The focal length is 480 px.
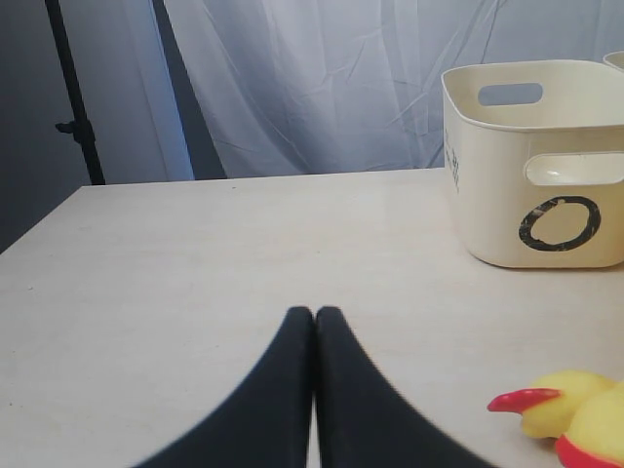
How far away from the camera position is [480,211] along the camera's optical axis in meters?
0.442

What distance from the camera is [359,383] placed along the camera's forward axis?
81 millimetres

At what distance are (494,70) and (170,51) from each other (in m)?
0.645

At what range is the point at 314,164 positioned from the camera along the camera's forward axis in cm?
92.6

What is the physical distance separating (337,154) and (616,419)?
0.691 m

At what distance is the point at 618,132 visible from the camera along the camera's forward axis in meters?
0.367

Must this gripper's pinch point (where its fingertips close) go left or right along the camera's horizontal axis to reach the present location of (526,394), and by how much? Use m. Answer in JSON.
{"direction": "right", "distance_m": 0.121}

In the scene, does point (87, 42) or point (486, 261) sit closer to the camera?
point (486, 261)

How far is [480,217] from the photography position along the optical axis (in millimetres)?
445

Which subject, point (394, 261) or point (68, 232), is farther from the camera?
point (68, 232)

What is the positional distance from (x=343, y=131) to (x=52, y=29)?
488 mm

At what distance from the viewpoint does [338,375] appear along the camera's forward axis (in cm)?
8.4

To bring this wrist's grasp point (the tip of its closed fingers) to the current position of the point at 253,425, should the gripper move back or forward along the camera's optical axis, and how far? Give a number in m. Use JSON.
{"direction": "back", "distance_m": 0.051}

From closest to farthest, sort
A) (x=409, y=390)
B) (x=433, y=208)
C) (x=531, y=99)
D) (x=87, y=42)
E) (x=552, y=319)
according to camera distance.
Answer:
(x=409, y=390) → (x=552, y=319) → (x=433, y=208) → (x=531, y=99) → (x=87, y=42)

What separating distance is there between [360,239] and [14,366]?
1.128 ft

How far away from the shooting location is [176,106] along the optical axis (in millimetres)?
1027

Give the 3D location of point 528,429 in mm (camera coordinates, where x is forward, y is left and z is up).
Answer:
(282, -127, -126)

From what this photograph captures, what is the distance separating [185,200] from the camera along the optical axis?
0.667m

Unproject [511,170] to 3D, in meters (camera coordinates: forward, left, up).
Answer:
(0.400, -0.166, 0.035)

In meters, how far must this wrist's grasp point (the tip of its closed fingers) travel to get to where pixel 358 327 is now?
0.299

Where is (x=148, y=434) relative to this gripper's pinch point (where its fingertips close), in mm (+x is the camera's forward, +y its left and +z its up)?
(215, 113, -121)

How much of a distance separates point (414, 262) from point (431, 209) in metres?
0.116

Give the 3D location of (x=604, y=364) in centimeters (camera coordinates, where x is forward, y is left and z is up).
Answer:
(35.1, -21.3, -11.0)

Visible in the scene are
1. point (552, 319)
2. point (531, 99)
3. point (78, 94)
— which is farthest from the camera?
point (78, 94)

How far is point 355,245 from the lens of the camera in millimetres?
524

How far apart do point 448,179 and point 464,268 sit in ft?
0.415
